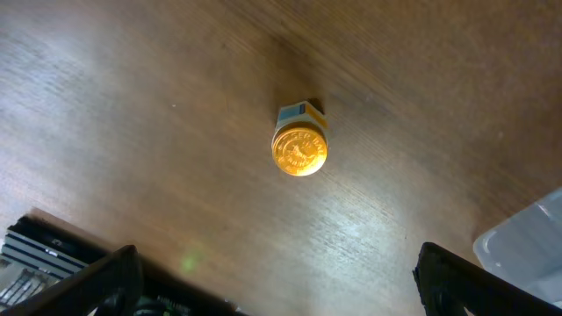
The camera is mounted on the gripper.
Depth of point (52, 190) from the viewer?
Answer: The camera is separated from point (52, 190) by 30.5 centimetres.
Point (499, 39) and point (265, 37): distance?
Answer: Point (499, 39) and point (265, 37) sit about 16.7 centimetres from each other.
Looking at this photo, what's the depth of point (25, 132)?
Answer: Point (25, 132) is at a depth of 27.0 centimetres.
